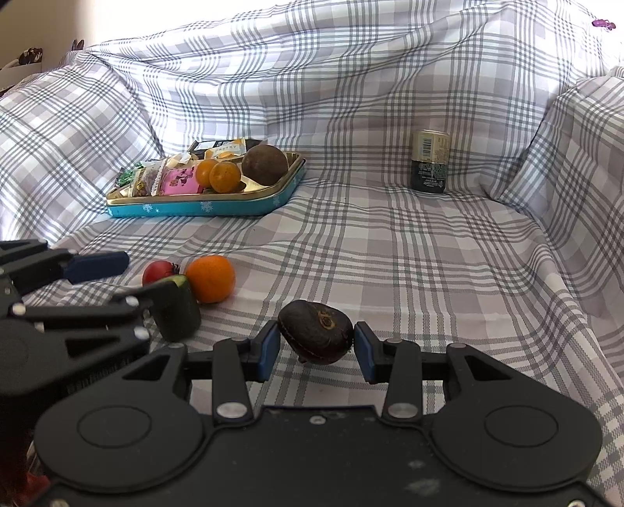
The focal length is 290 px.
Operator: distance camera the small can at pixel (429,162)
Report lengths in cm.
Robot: Approximately 39.3 cm
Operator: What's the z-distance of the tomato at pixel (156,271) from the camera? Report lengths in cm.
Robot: Approximately 21.5 cm
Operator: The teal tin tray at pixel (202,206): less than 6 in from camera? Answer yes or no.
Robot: No
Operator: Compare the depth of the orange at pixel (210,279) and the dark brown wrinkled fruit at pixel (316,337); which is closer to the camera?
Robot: The dark brown wrinkled fruit
